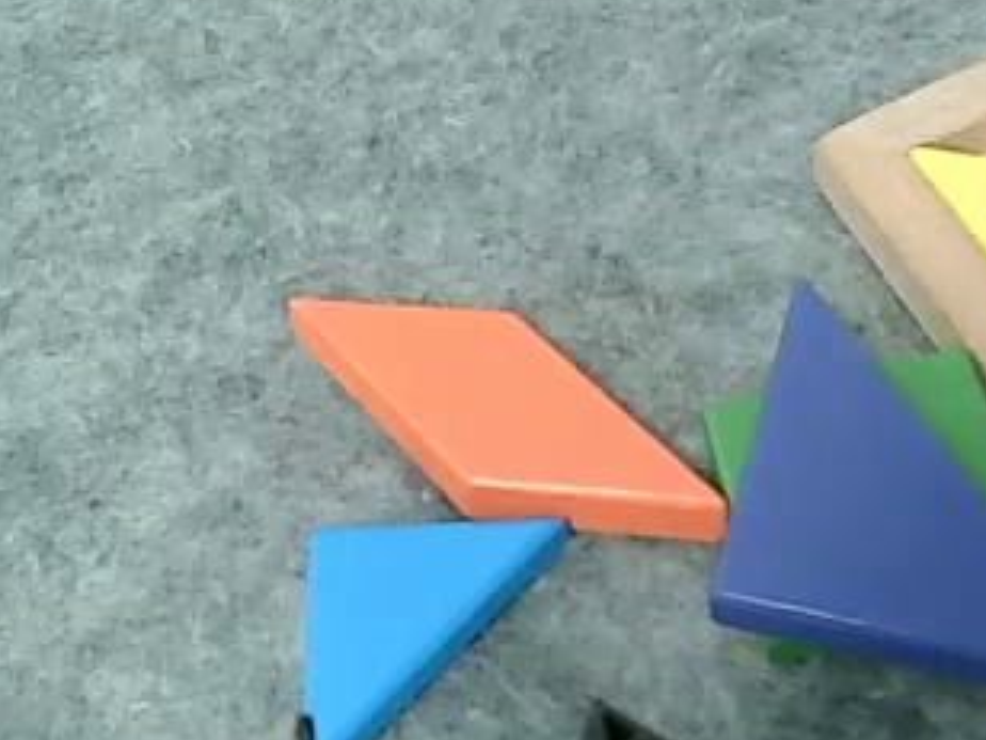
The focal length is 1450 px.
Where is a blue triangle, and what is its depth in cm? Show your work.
Location: (862, 546)
Endpoints: (793, 639), (975, 487)
Size in the image = √((975 - 793)² + (639 - 487)²) = 237 px
Real size ≈ 2.8 cm
Depth = focal length × real size / size in the image = 1450 × 2.8 / 237 = 17.1 cm
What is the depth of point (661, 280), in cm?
20.1
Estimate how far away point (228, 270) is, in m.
0.210
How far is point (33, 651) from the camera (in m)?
0.184
